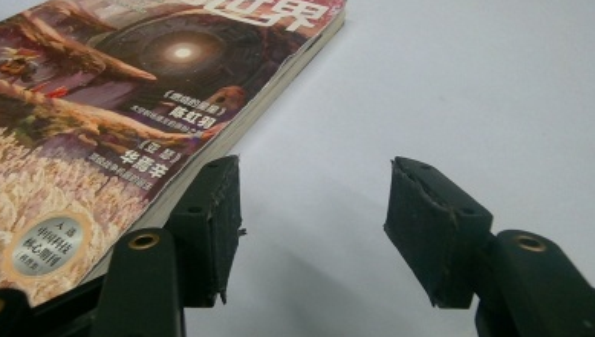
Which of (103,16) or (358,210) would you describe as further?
(103,16)

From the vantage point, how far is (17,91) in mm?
162

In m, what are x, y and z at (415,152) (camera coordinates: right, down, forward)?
(0.059, -0.008, 0.168)

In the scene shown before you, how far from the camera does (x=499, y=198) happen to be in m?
0.15

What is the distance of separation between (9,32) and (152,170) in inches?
5.86

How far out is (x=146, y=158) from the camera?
0.452 ft

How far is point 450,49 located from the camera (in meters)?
0.23

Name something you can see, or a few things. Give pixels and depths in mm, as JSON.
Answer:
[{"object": "magazine", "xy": [120, 103], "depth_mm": 161}]

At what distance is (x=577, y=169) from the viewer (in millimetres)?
170

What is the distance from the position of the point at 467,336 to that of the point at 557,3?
0.31m

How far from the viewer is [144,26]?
205 mm

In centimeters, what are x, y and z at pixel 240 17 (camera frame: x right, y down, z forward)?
(-3.6, -9.7, 21.2)

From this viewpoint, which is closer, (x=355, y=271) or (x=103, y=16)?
(x=355, y=271)

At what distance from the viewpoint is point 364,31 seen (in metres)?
0.23

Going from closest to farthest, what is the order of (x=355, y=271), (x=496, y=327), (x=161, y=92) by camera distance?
(x=496, y=327)
(x=355, y=271)
(x=161, y=92)

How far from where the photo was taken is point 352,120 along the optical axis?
17.8 centimetres

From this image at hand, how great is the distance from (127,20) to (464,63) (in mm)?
220

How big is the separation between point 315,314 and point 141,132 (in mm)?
107
